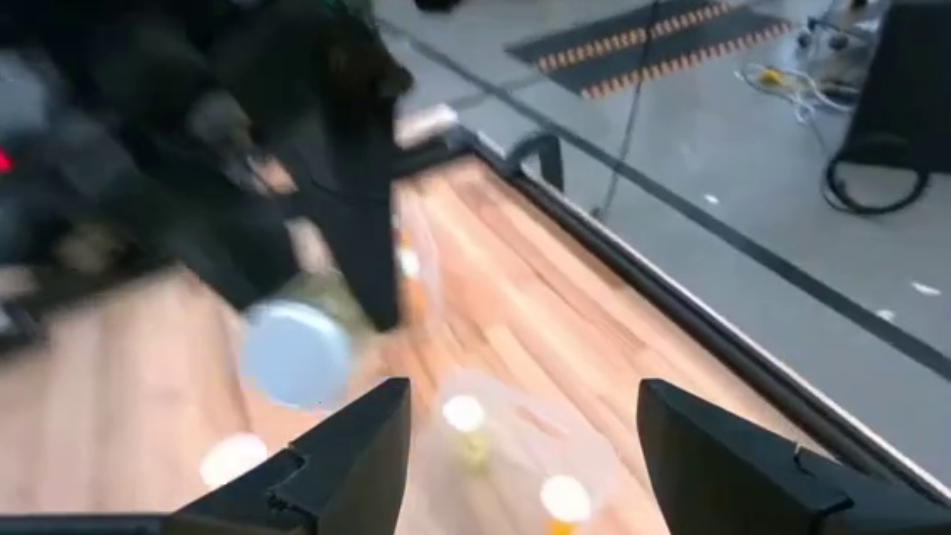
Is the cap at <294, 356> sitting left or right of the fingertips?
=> Left, as far as I can tell.
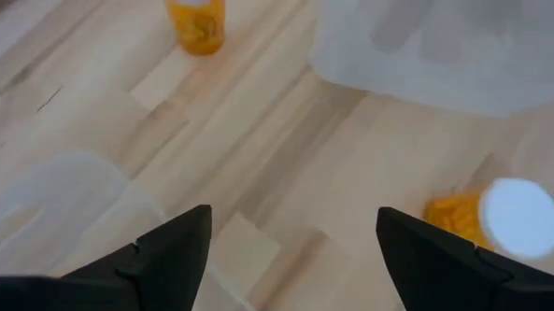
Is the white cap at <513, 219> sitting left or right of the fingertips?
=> Right, as far as I can tell.
